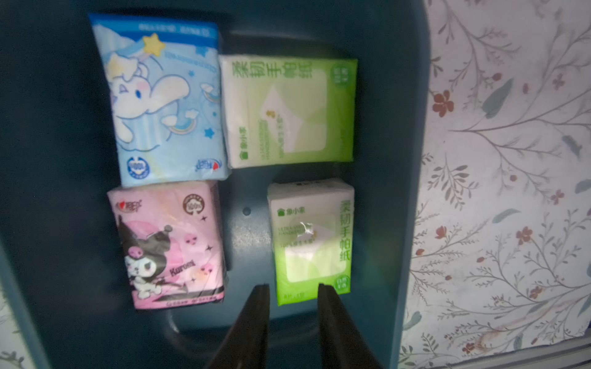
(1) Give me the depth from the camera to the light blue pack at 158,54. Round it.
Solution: approx. 0.09 m
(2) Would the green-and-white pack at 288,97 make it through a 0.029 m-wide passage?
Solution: no
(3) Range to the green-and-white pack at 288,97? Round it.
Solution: approx. 0.11 m
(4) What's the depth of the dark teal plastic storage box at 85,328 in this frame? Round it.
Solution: approx. 0.10 m
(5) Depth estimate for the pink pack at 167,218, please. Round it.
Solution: approx. 0.11 m
